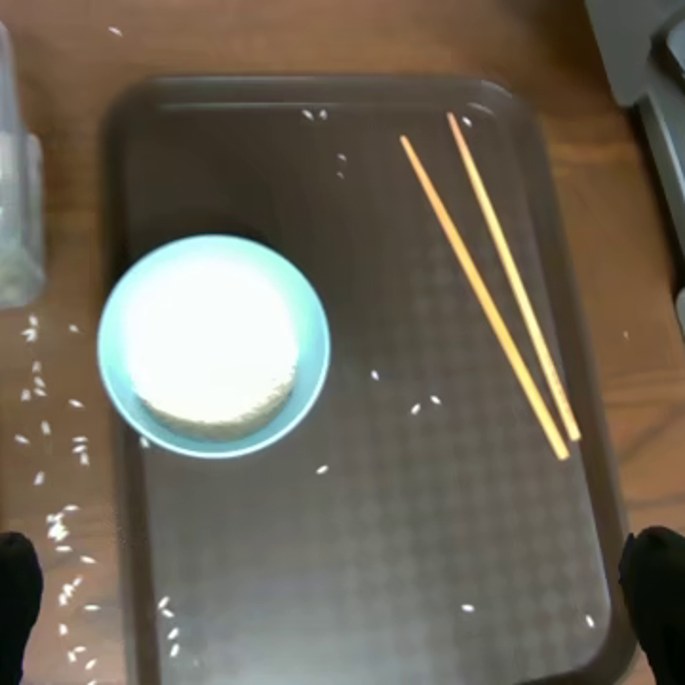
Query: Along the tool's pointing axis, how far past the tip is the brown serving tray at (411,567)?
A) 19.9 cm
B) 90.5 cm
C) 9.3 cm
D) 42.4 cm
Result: A) 19.9 cm
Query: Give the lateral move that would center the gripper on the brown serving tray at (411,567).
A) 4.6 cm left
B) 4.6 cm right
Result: B) 4.6 cm right
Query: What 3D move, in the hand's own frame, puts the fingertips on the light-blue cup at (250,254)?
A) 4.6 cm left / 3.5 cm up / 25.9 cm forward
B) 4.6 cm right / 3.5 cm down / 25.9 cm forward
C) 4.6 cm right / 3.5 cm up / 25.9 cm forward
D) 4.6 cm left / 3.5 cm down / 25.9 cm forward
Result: D) 4.6 cm left / 3.5 cm down / 25.9 cm forward
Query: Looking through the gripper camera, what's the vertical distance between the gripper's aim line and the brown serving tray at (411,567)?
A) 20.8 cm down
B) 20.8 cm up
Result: A) 20.8 cm down
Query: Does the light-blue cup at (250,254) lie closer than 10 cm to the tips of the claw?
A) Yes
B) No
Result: B) No
